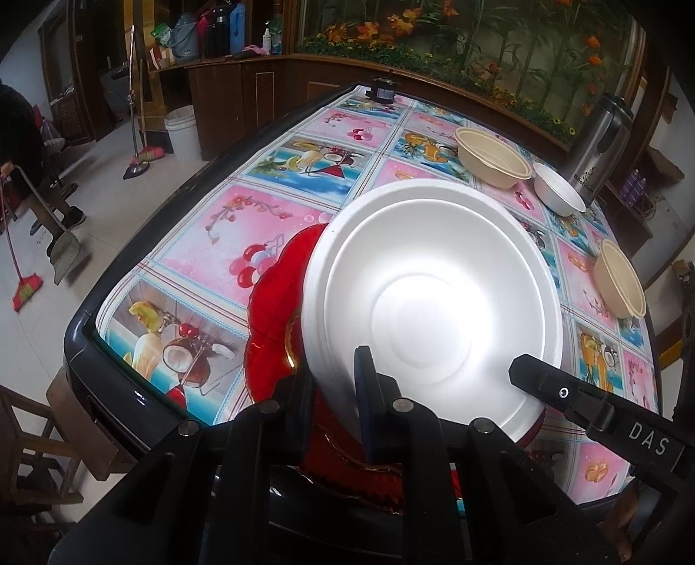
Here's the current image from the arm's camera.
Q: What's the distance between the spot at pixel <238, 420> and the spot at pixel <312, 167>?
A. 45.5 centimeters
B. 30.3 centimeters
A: B.
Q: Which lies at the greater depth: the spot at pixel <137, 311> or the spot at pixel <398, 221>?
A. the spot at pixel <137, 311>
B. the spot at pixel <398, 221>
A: A.
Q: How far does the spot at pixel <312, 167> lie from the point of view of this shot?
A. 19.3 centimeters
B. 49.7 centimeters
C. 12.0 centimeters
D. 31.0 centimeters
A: D.
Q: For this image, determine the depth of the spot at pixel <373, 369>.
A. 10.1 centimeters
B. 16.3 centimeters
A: A.
